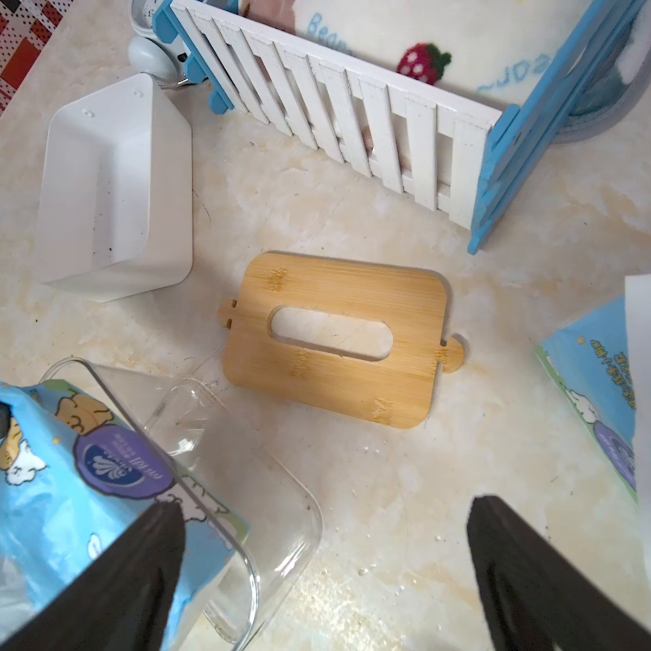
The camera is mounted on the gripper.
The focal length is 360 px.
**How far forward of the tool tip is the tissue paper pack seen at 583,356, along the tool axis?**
4.1 in

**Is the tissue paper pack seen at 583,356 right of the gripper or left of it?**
right

